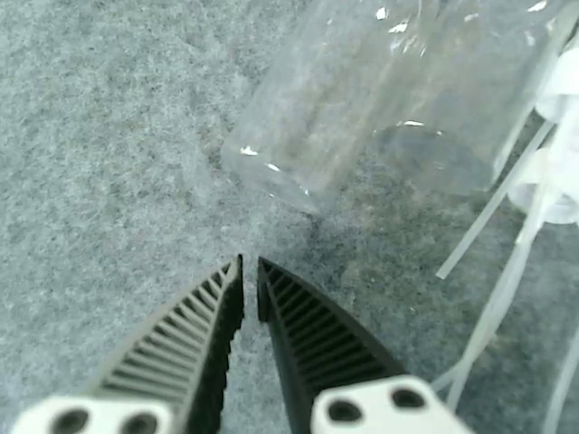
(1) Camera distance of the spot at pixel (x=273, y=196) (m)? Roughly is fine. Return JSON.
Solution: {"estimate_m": 0.15}
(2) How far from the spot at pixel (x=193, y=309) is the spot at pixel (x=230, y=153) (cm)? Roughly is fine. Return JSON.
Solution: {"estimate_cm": 7}
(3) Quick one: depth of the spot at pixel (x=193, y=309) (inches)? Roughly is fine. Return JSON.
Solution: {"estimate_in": 4}
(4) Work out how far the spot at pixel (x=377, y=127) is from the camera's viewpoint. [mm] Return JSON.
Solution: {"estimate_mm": 148}
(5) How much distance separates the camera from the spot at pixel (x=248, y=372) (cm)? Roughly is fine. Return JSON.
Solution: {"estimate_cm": 14}
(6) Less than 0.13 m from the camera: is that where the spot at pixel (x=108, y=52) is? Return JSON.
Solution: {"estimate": false}
